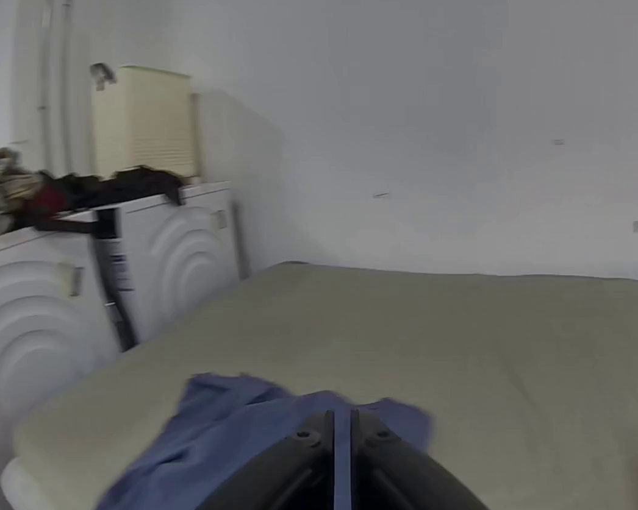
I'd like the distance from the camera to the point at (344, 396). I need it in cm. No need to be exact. Estimated at 54 cm.
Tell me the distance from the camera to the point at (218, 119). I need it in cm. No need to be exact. Its depth is about 146 cm.
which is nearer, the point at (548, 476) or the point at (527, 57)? The point at (548, 476) is nearer.
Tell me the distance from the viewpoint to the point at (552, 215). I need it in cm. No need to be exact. It's roughly 102 cm from the lens.
